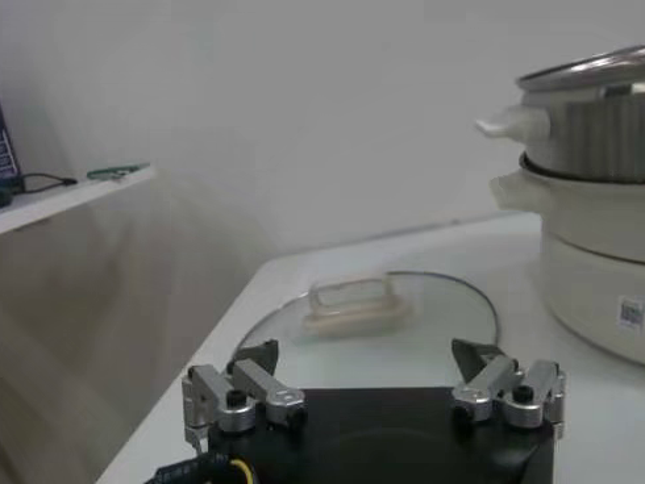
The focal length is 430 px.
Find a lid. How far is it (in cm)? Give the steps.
Position in the image: (363, 333)
Endpoints: (250, 333), (496, 326)
Apparent size = √((496 - 250)² + (333 - 326)²) = 246 px
Actual size ≈ 28.2 cm
Depth = focal length × actual size / apparent size = 430 × 28.2 / 246 = 49.3 cm
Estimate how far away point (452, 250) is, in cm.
62.4
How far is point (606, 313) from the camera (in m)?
0.326
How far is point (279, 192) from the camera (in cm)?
74.9
